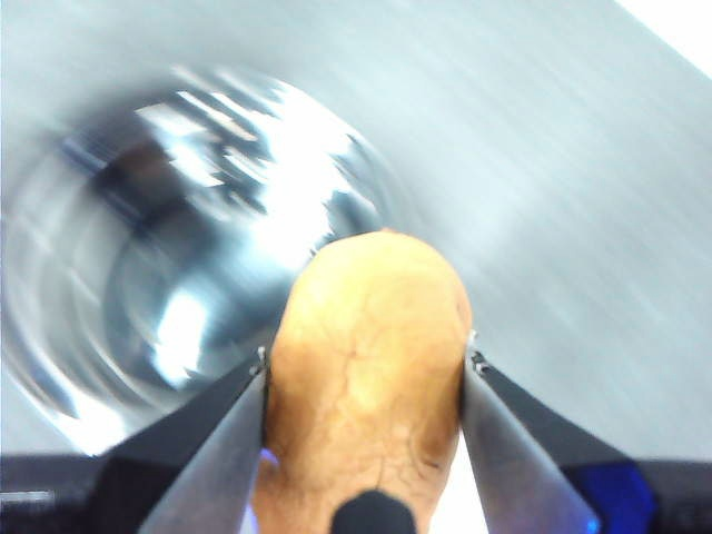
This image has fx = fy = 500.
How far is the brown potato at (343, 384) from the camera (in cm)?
11.8
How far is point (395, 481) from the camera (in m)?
0.107
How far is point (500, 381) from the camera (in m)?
0.113
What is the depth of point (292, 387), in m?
0.115
